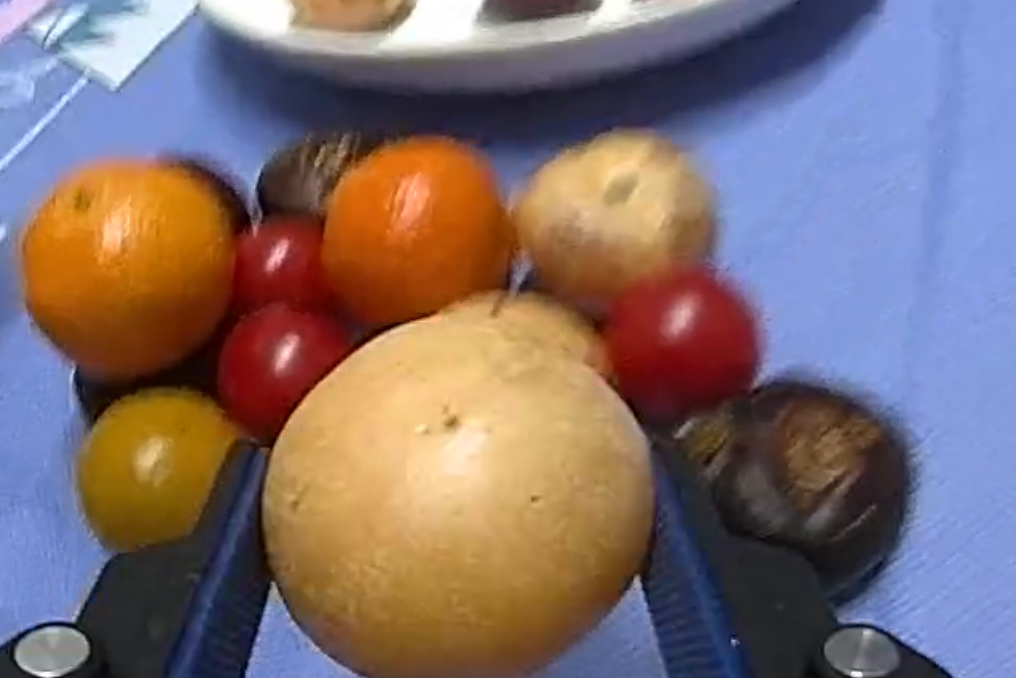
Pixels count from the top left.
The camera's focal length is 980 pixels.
Prompt: Determine whether the tan fruit at 463,487 is wider than 90 millimeters. (Y/N)
Response: N

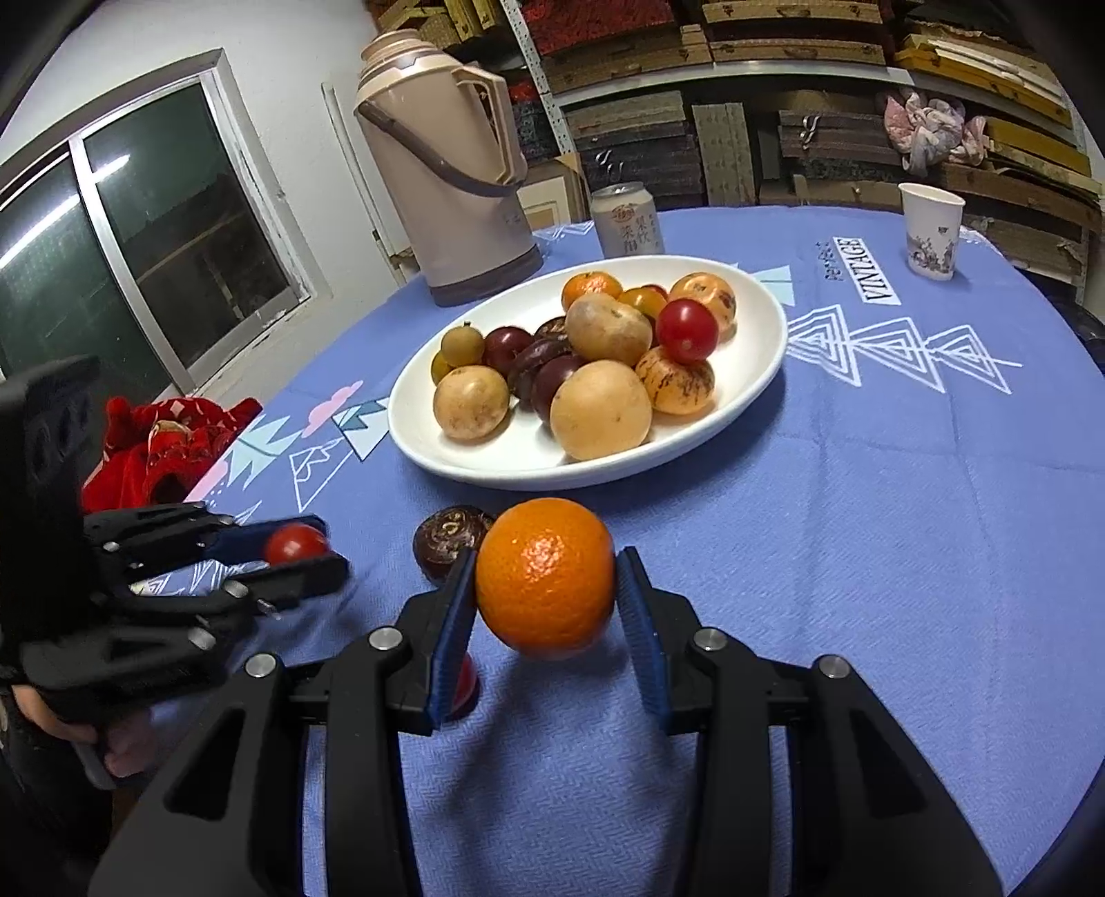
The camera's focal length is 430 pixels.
Prompt: Determine whether the round bright orange mandarin is wider than 60 millimeters. (Y/N)
Response: N

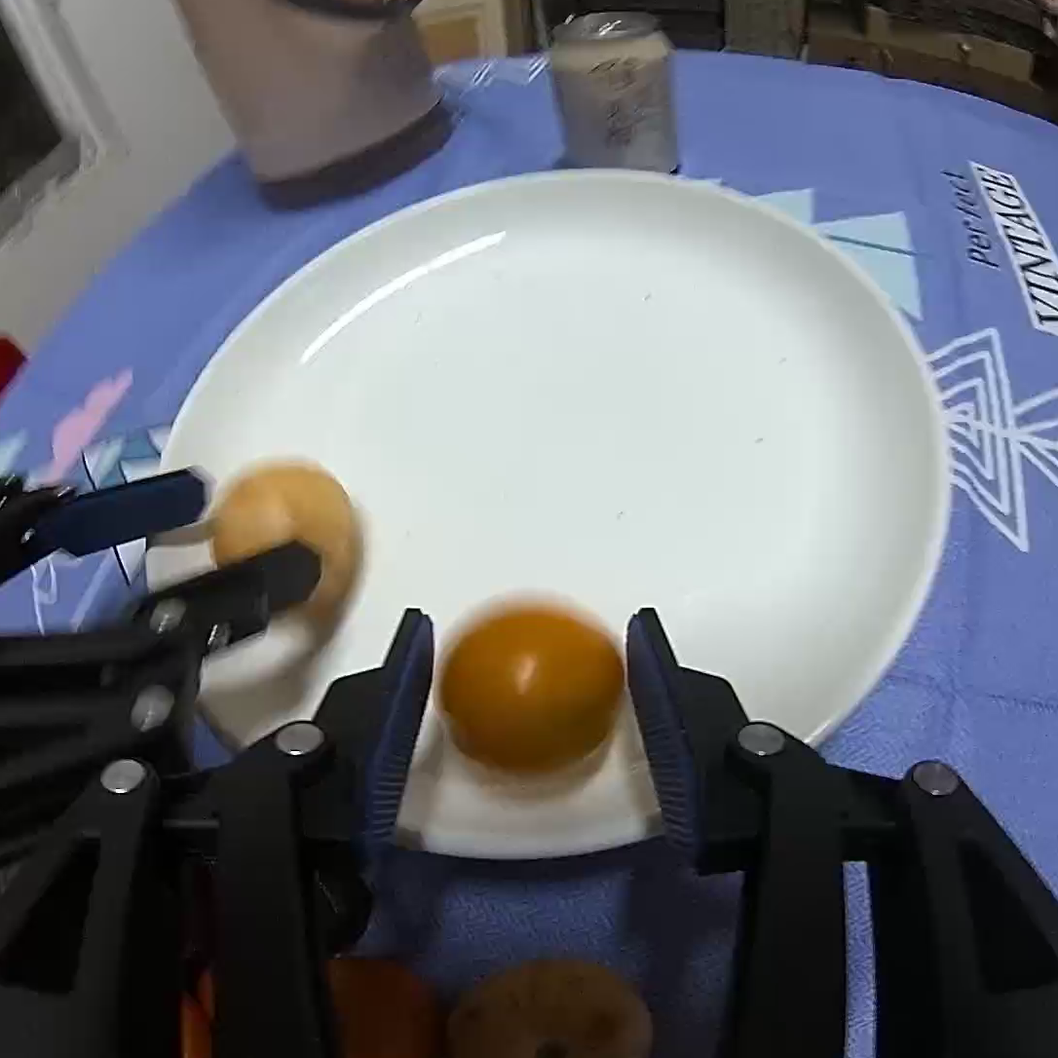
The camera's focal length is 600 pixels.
Prompt: Determine whether the small orange fruit at 534,679 is wider than 20 millimeters. (Y/N)
Response: Y

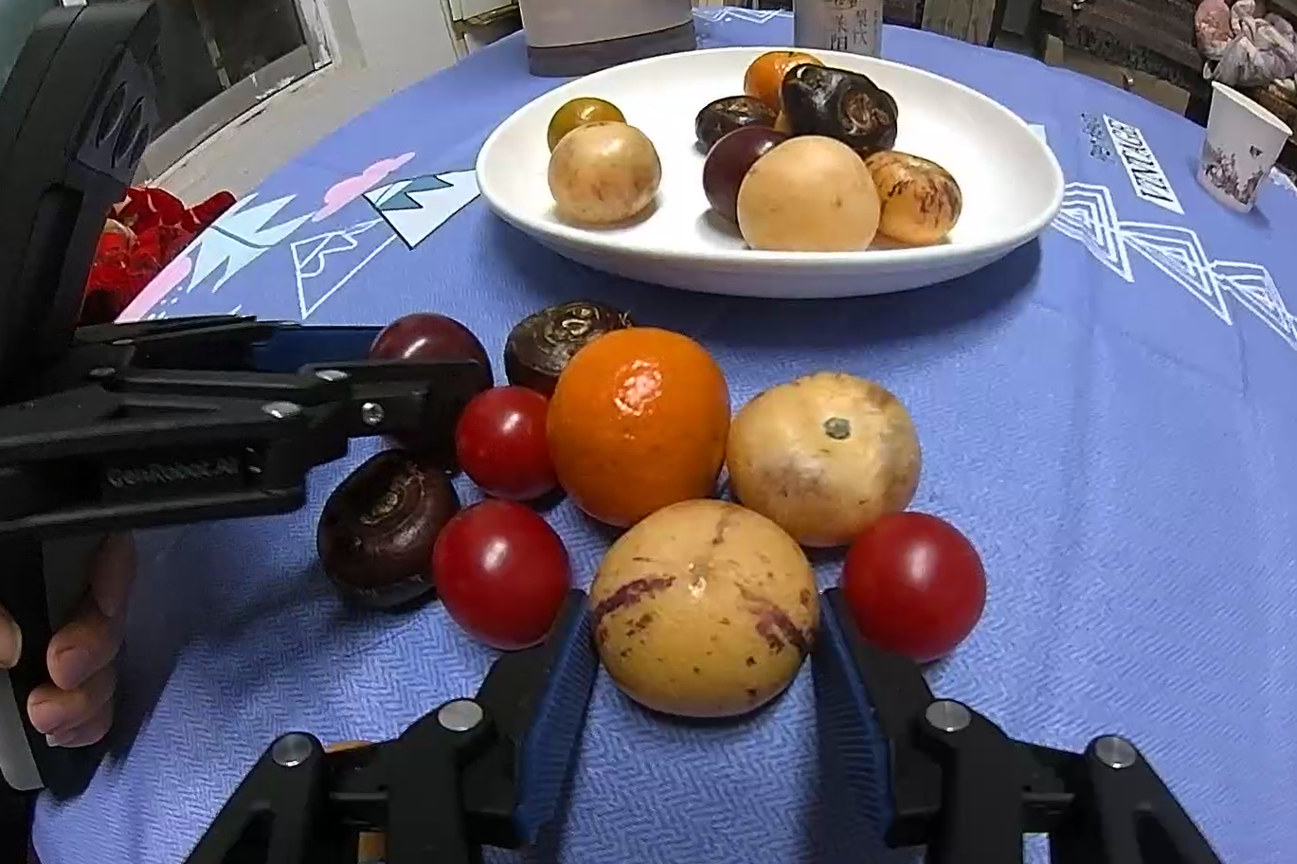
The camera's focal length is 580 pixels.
Prompt: Determine whether the tan speckled round fruit at 703,601 is wider than 30 millimeters. (Y/N)
Response: Y

